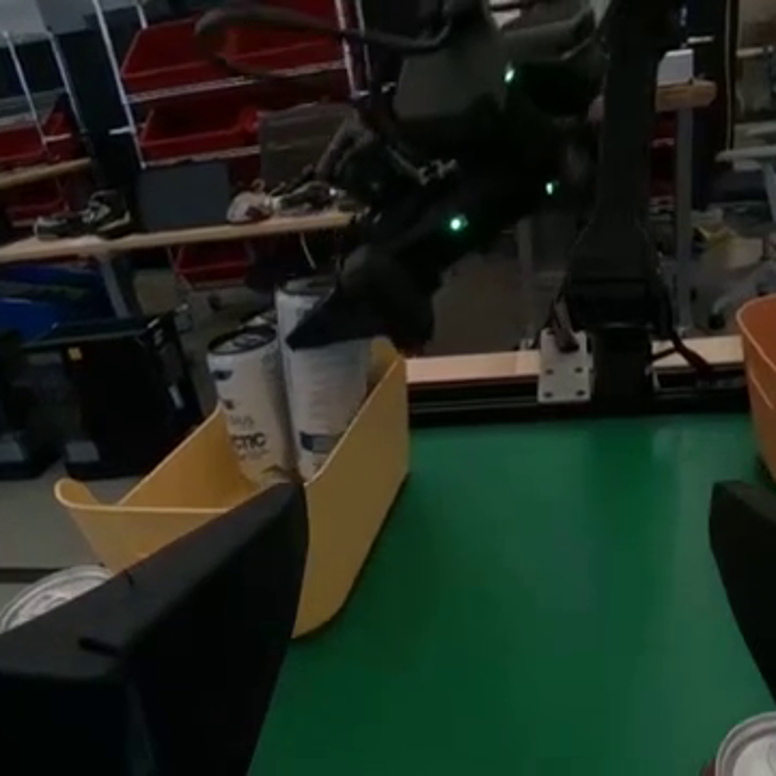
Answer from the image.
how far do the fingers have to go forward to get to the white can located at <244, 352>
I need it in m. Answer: The white can located at <244, 352> is 0.399 m ahead.
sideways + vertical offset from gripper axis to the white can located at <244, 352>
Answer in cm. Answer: The in-plane displacement from the gripper axis to the white can located at <244, 352> amounts to 15.5 cm left and 9.1 cm down.
